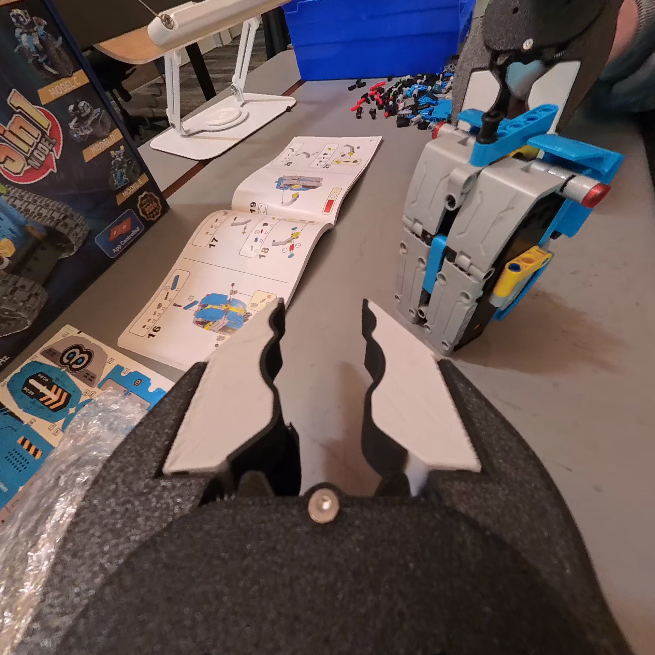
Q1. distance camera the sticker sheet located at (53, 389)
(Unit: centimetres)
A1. The scene depth at the sticker sheet located at (53, 389) is 21.4 cm.

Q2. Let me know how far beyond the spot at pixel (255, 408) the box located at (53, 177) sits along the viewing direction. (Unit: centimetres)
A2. Behind the spot at pixel (255, 408), at a greater camera distance, sits the box located at (53, 177), by 15.3 cm.

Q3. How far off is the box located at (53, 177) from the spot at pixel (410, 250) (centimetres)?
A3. A straight line from the spot at pixel (410, 250) to the box located at (53, 177) would be 29.5 cm long.

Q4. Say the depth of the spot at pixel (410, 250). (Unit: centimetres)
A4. The distance from the camera to the spot at pixel (410, 250) is 15.9 cm.

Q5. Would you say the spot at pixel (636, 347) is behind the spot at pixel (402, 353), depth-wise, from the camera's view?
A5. Yes

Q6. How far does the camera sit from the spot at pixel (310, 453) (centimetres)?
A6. From the lens, the spot at pixel (310, 453) is about 16.4 cm away.

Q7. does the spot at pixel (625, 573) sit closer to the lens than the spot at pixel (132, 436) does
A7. No

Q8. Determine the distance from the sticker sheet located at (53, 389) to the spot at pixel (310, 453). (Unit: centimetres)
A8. A straight line from the sticker sheet located at (53, 389) to the spot at pixel (310, 453) would be 21.1 cm long.

